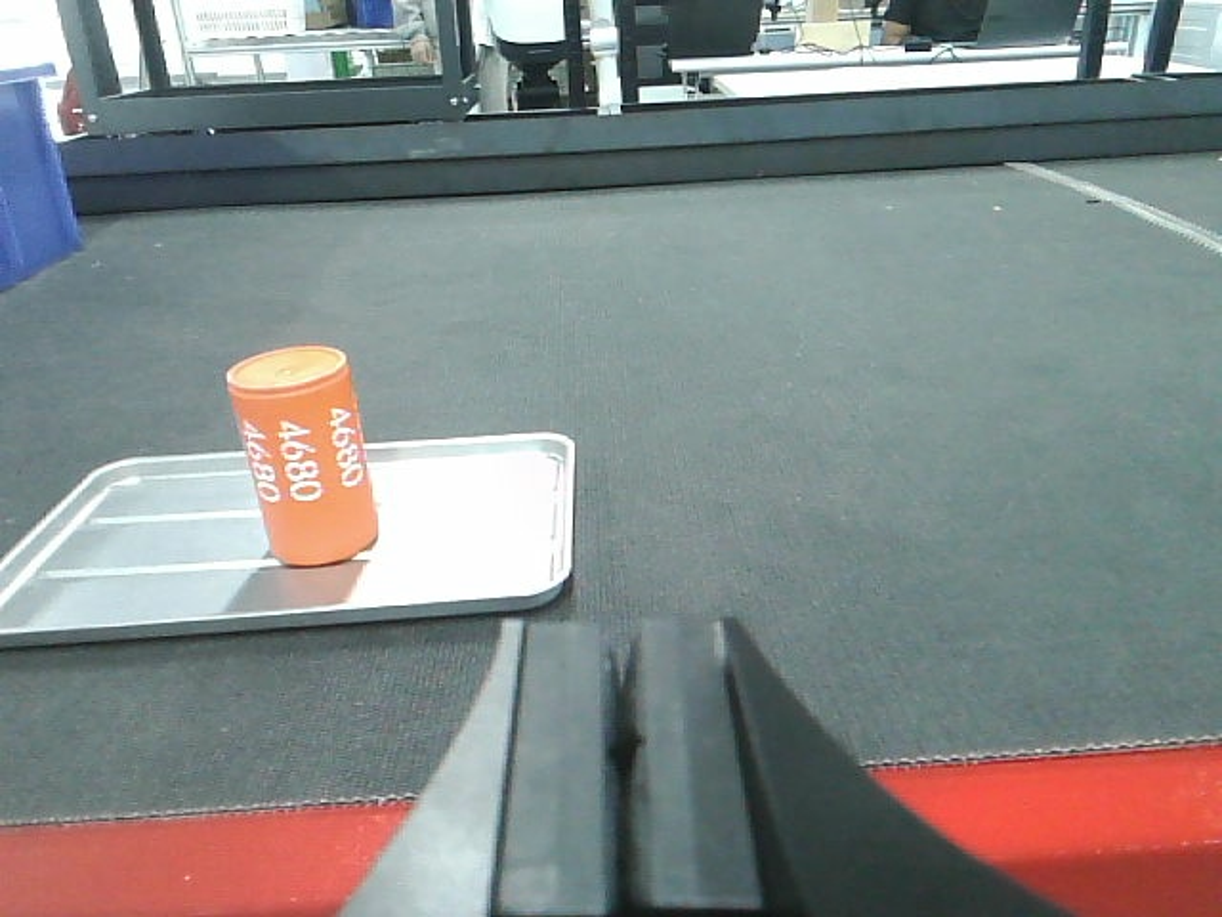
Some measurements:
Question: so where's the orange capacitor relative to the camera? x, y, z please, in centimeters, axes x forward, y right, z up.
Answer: (37.6, -12.2, -1.2)

